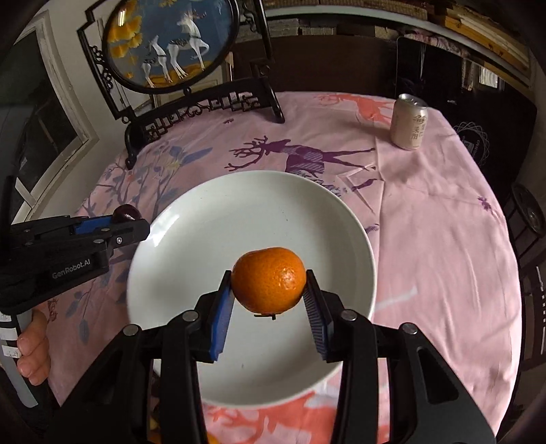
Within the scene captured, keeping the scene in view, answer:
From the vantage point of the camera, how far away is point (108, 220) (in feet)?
0.49

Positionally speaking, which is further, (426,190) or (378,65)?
(378,65)

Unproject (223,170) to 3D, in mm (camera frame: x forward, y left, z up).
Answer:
(318, 73, 83)

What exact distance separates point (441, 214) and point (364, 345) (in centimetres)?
25.1

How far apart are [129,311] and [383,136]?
463 millimetres

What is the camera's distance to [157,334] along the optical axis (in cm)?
6.7

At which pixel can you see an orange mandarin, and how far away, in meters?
[269,280], 0.098 meters

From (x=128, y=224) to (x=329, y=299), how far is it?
15.2 centimetres

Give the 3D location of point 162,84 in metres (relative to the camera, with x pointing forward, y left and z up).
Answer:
(0.343, 0.237, 0.304)

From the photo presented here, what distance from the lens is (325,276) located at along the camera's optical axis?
0.19 meters

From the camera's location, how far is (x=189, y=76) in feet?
1.14

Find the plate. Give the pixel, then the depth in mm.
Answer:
[212, 219], 255 mm

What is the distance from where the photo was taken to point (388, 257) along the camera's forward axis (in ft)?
0.64

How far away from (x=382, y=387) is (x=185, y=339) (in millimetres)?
178

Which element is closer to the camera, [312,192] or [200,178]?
[312,192]

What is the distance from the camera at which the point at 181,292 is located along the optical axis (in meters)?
0.21

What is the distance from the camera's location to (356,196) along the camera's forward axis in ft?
0.81

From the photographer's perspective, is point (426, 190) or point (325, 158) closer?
point (426, 190)

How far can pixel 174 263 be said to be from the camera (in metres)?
0.23
